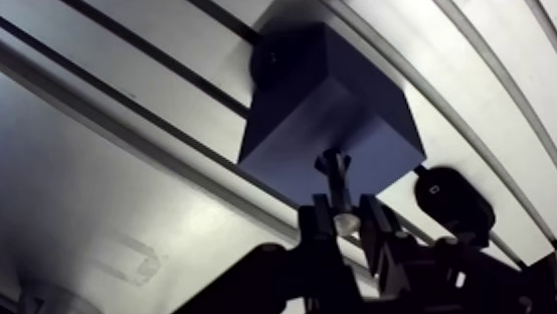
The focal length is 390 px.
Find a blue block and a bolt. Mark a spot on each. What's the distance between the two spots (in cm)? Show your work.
Blue block: pixel (326, 100), depth ≈ 17.9 cm
Bolt: pixel (334, 172), depth ≈ 18.7 cm
Offset across the image ≈ 3.4 cm
Depth offset = 18.7 - 17.9 = 0.8 cm
Straight-line distance = √(offset across the image² + depth offset²) = √(3.4² + 0.8²) = 3.5 cm
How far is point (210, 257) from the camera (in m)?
0.378
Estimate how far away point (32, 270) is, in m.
0.449
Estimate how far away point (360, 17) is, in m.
0.217
